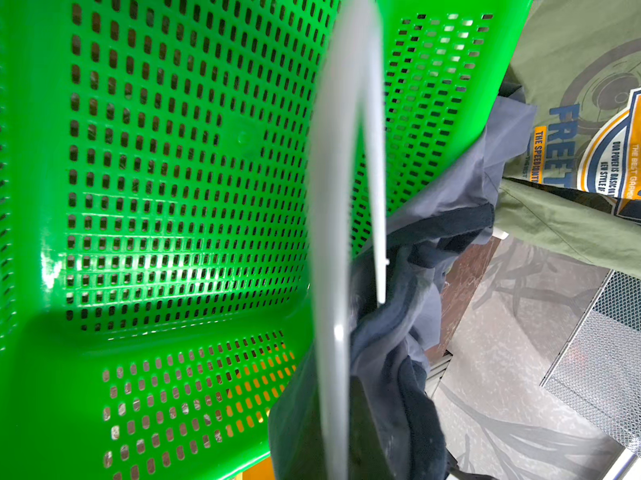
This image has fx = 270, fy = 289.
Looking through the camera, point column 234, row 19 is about 16.0 cm away.
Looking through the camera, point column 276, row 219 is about 23.2 cm away.
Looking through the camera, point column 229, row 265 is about 22.4 cm away.
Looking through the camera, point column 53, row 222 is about 15.2 cm away.
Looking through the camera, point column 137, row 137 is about 16.2 cm away.
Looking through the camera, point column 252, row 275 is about 24.1 cm away.
